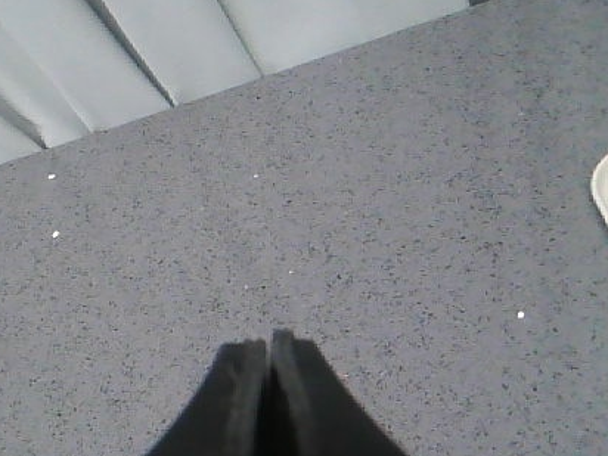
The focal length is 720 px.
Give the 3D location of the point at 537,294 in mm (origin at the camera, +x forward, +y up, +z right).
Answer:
(450, -40, 142)

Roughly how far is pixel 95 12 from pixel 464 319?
0.38 meters

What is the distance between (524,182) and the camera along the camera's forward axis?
0.50 metres

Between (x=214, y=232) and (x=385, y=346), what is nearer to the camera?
(x=385, y=346)

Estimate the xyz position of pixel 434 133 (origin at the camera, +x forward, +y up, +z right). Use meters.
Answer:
(0.556, 0.072, 0.099)

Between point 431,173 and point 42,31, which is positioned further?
point 42,31

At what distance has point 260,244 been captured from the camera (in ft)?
1.78

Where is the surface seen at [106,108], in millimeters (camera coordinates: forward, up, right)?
(665, 111, -183)

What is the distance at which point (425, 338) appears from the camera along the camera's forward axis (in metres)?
0.46

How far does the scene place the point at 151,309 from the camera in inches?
21.24

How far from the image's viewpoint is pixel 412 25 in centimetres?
63.9

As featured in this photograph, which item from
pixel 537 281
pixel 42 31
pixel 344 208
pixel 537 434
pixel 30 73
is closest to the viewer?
pixel 537 434

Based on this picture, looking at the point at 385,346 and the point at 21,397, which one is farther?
the point at 21,397

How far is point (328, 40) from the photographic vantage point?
64.5 cm

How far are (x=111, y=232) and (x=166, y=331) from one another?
0.12 m

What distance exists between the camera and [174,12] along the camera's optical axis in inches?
23.17

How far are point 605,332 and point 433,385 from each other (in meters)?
0.10

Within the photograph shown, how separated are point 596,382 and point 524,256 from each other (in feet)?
0.30

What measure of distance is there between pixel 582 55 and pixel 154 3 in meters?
0.33

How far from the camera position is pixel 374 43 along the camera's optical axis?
64.1 centimetres

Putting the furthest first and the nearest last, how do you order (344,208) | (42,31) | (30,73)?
(30,73), (42,31), (344,208)

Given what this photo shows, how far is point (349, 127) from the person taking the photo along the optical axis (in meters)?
0.59

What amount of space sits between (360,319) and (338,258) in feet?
0.17
